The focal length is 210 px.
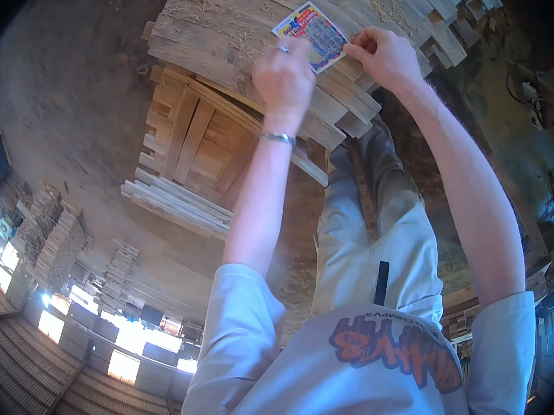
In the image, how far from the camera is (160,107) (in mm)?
482

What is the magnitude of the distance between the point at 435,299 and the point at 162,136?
0.82 metres

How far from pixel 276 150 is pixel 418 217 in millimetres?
396

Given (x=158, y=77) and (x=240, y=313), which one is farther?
(x=158, y=77)

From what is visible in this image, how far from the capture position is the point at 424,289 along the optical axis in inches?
13.57

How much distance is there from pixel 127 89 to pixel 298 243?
1607 millimetres

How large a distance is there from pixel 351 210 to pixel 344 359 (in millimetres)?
525

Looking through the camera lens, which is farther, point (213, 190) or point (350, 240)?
point (213, 190)

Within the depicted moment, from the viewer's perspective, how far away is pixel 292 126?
29.0 centimetres

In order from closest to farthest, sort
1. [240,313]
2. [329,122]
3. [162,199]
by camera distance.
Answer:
[240,313]
[329,122]
[162,199]

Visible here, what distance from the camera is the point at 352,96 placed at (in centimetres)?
31.1

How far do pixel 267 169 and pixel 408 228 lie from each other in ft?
1.21

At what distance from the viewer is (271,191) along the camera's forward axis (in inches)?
11.30

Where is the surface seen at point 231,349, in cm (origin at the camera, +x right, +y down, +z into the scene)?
(-4.7, 15.0, 18.5)

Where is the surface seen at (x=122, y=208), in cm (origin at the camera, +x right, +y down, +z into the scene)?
(-161.7, -0.9, 181.8)

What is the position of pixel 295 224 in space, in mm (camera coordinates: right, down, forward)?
(134, 122, 1525)

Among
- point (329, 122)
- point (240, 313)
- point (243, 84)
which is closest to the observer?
point (240, 313)

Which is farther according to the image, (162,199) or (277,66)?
(162,199)

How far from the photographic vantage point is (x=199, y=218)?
65.0 cm

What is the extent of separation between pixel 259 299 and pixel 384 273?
296 mm

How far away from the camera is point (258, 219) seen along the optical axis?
27.9cm

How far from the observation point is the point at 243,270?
0.26 metres

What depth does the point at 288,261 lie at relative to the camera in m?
1.88
